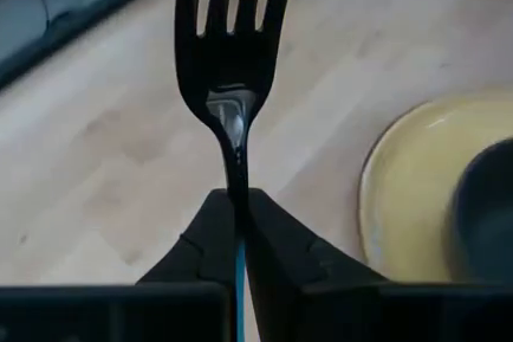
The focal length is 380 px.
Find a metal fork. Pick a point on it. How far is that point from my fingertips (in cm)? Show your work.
Where the fingertips would meet: at (239, 209), depth ~ 11.0 cm
Metal fork: at (226, 60), depth ~ 9.4 cm
Ahead = object depth - fingertip depth = 9.4 - 11.0 = -1.6 cm
Right of the fingertips ~ -0.5 cm
Down from the fingertips ~ -3.9 cm
Total distance = sqrt(ahead**2 + right**2 + down**2) = sqrt((-1.6)**2 + (-0.5)**2 + (-3.9)**2) = 4.2 cm
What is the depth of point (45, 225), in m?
0.33
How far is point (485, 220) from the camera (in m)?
0.24
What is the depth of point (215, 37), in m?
0.09
